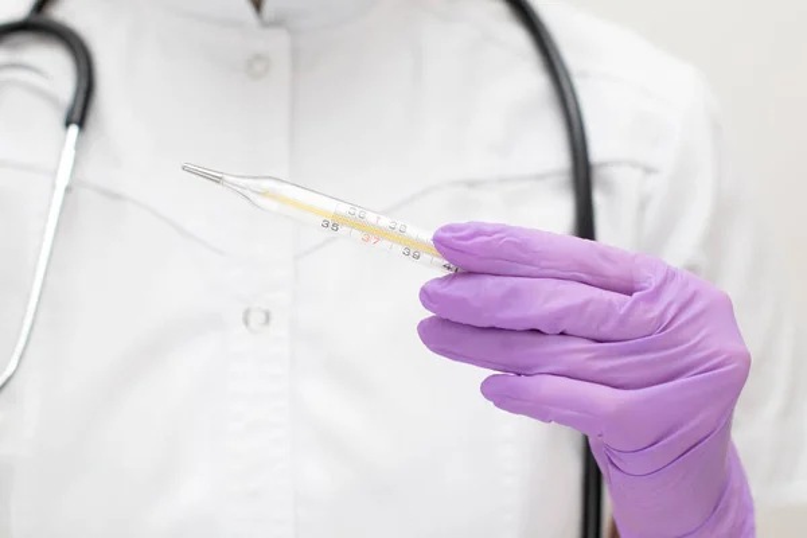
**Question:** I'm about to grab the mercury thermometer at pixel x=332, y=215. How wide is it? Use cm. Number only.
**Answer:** 1.1

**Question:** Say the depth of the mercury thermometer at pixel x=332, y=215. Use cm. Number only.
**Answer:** 39.7

